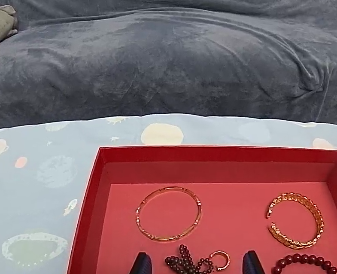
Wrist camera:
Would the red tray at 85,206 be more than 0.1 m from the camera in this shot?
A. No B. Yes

B. Yes

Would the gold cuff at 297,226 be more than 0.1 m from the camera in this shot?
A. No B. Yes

B. Yes

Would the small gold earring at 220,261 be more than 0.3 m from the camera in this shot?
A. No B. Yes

A. No

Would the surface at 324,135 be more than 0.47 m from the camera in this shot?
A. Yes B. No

B. No

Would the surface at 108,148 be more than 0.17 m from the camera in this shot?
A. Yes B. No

A. Yes

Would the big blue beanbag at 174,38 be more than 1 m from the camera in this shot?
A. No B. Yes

A. No

